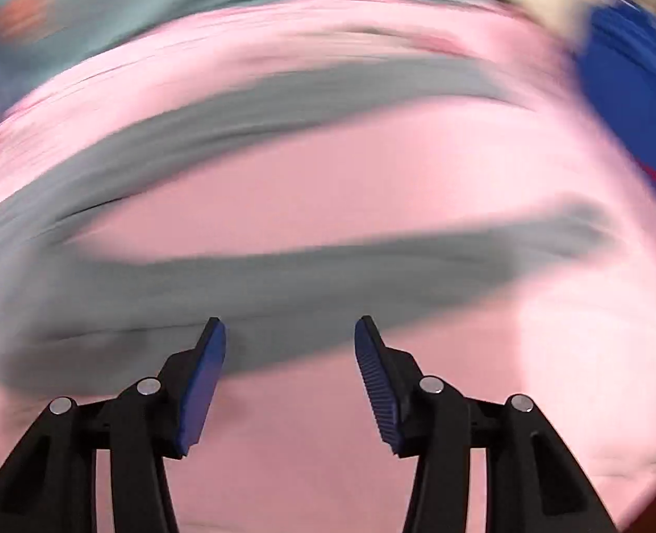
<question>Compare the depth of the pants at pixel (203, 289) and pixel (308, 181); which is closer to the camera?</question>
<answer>The pants at pixel (203, 289)</answer>
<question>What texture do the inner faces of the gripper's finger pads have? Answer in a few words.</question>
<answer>Fine parallel ridges</answer>
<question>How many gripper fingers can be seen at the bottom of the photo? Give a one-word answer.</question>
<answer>Two</answer>
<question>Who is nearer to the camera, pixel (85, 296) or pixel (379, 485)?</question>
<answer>Pixel (379, 485)</answer>
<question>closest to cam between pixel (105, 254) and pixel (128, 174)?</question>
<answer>Pixel (105, 254)</answer>
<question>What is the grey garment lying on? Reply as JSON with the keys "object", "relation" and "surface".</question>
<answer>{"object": "grey garment", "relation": "on", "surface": "pink fabric"}</answer>
